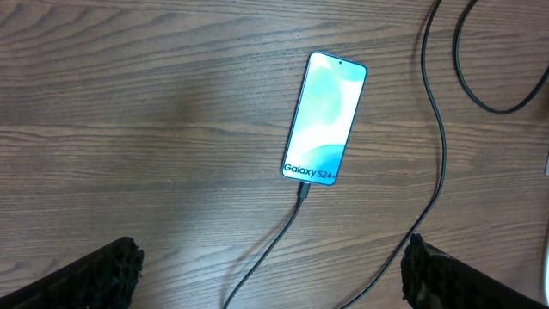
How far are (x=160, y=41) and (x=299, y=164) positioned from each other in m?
0.214

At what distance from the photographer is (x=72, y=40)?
29.2cm

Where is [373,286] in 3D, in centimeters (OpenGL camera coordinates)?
(15.1, -20.2, -42.5)

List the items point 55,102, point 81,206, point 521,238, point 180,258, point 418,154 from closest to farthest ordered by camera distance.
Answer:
point 55,102 < point 81,206 < point 180,258 < point 418,154 < point 521,238

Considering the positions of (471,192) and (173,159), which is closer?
(173,159)

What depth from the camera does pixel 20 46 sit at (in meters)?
0.286

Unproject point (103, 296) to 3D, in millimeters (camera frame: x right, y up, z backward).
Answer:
(-50, -41, -81)

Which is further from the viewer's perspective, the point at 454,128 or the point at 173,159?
the point at 454,128

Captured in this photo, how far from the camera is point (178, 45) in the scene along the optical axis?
1.019 feet

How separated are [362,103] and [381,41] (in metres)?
0.079

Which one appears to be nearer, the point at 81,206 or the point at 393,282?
the point at 81,206

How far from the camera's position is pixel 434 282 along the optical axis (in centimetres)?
8.1

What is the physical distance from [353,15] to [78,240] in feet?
1.415

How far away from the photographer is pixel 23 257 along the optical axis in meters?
0.333

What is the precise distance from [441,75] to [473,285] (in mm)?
379

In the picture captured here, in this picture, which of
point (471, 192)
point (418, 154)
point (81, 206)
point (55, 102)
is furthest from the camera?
point (471, 192)

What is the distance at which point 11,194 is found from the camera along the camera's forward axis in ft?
1.034

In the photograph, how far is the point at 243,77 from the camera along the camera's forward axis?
1.082 feet

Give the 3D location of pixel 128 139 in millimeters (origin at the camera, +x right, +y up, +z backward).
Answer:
(-169, 18, -323)

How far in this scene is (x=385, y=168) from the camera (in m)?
0.388

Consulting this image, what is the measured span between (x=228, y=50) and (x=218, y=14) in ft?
0.130

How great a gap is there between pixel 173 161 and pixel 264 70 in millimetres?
155

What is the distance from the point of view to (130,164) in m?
0.330
